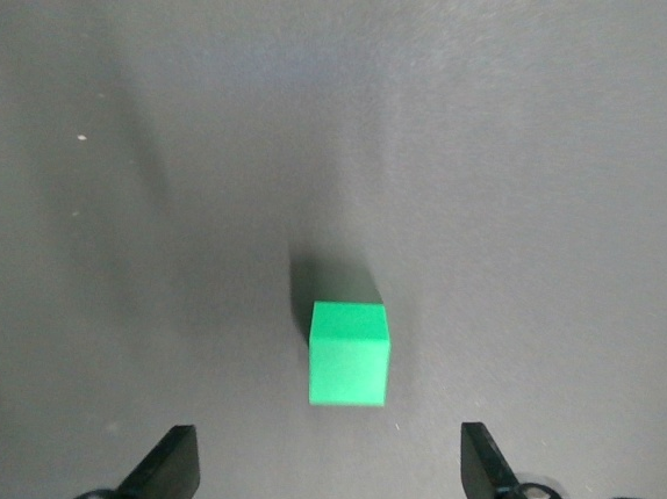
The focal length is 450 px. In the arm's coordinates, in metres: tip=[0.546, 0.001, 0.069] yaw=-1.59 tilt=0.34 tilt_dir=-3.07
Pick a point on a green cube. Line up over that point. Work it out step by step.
Green cube: pixel (348, 352)
Spot straight below the gripper: (332, 387)
Offset right in the image: about 0.007 m
Offset up in the image: about 0.018 m
Image right, in the arm's axes = (cos(yaw), sin(yaw)) = (cos(-1.59), sin(-1.59)) = (-0.019, -1.000)
Image up, in the arm's axes = (-sin(yaw), cos(yaw)) = (1.000, -0.019)
Move = offset right * image right + offset up * image up = 0.007 * (-0.019, -1.000) + 0.018 * (1.000, -0.019) = (0.018, -0.007) m
Target = tip + move = (0.546, 0.001) + (0.018, -0.007) = (0.564, -0.006) m
Length of the move = sqrt(0.018^2 + (-0.007)^2) = 0.019 m
Already lined up (within 0.02 m)? 0.019 < 0.02, so yes
